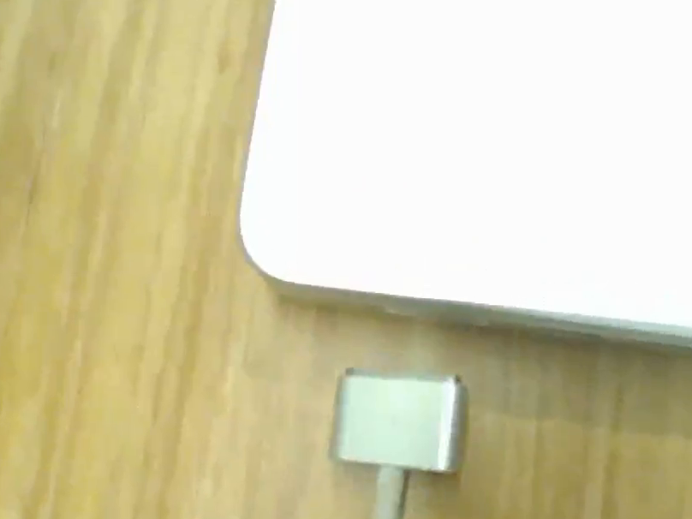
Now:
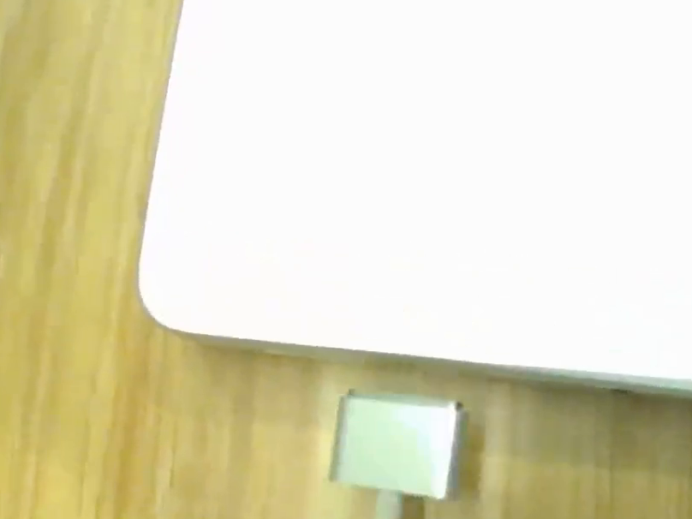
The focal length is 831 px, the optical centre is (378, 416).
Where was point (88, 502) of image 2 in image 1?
[145, 383]
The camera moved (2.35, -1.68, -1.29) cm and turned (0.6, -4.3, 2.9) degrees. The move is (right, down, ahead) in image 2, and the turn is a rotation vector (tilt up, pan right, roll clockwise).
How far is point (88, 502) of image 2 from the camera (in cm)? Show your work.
In image 1: (145, 383)
Lens distortion: small
With the camera's turn undone = (145, 383) rotated by (-0.6, 4.3, -2.9) degrees = (210, 402)
Parallax in x = 210 − 88 = 122 px
Pixels from centre = 210 − 378 = -168 px
Depth = (focal length × move right − pixels from centre × move ahead) / parallax = (831 × 2.35 − (-168) × (-1.29)) / 122 = (1952.85 − 216.72) / 122 = 1736.13 / 122 = 14.2 cm
